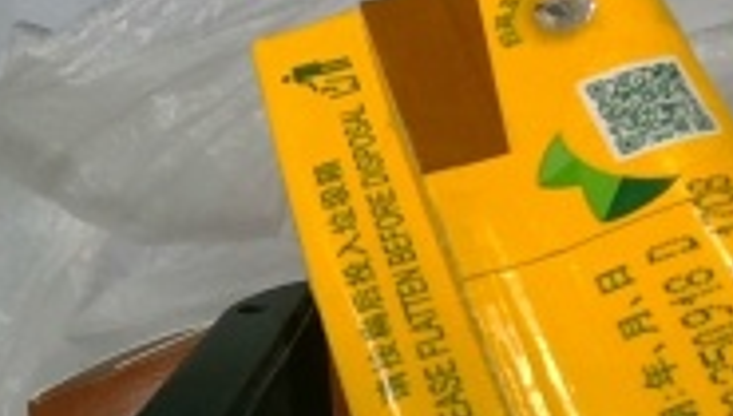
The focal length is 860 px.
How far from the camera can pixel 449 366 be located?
6.4cm

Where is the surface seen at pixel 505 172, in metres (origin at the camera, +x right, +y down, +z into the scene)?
(0.012, -0.003, 0.073)

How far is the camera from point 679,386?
0.059 meters

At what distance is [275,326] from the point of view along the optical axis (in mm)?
83

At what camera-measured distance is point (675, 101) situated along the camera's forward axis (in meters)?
0.073

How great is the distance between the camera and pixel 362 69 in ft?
0.274

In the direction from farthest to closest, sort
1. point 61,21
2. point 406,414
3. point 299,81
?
point 61,21, point 299,81, point 406,414

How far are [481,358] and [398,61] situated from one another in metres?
0.032

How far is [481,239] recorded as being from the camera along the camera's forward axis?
0.070 meters

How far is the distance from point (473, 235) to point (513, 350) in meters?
0.011

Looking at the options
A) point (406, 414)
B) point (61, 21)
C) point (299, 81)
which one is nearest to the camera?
point (406, 414)

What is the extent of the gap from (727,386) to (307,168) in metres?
0.041

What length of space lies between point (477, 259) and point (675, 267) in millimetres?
16

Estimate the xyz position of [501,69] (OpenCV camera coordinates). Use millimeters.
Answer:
(13, -13, 79)

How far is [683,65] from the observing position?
75mm

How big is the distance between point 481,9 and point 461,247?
0.027 m

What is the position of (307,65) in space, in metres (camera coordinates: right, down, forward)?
(-0.005, -0.013, 0.086)

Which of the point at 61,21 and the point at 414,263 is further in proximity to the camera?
the point at 61,21

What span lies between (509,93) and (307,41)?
0.071ft

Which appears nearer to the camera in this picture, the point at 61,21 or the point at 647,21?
the point at 647,21

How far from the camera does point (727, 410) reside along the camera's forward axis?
57mm

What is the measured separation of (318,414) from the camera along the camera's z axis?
88 millimetres

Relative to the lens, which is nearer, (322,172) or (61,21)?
(322,172)
